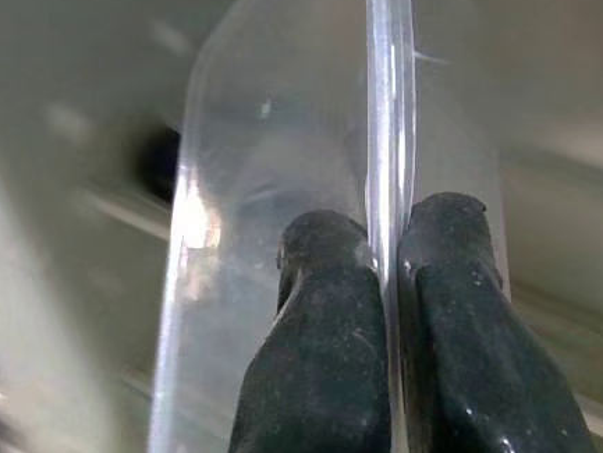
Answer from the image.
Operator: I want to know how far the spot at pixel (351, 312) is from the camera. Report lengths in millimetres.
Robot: The camera is 66 millimetres from the spot at pixel (351, 312).
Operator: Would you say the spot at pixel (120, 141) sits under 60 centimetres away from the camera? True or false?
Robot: true
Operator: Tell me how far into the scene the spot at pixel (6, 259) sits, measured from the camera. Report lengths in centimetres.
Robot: Approximately 29.7 centimetres.
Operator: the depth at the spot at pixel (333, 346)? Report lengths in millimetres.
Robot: It's roughly 62 millimetres from the lens.
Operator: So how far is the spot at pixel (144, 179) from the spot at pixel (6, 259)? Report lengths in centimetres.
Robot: It's about 7.9 centimetres.
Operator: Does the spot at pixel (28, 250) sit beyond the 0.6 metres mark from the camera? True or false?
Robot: false
